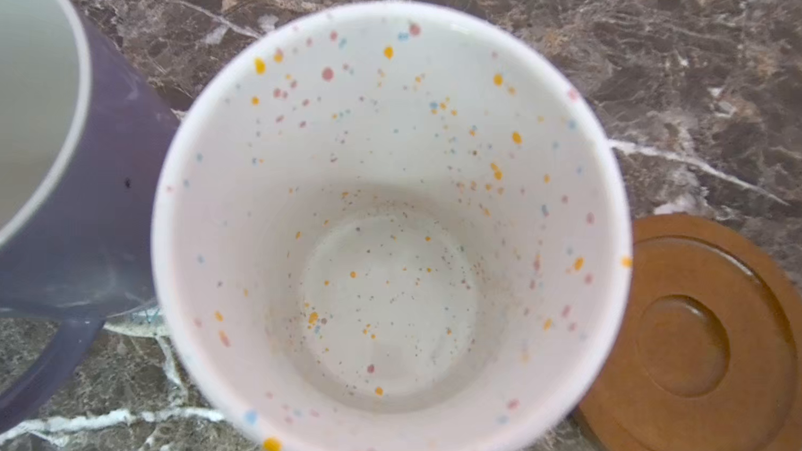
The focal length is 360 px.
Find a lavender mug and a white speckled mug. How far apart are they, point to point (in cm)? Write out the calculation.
Lavender mug: pixel (23, 128), depth ≈ 13.9 cm
White speckled mug: pixel (391, 213), depth ≈ 14.0 cm
Gap in the image plane ≈ 14.5 cm
Depth gap = 14.0 - 13.9 = 0.1 cm
Total distance = √(gap in the image plane² + depth gap²) = √(14.5² + 0.1²) = 14.5 cm
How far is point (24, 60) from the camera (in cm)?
11.8
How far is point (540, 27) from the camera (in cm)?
19.5
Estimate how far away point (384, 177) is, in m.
0.123
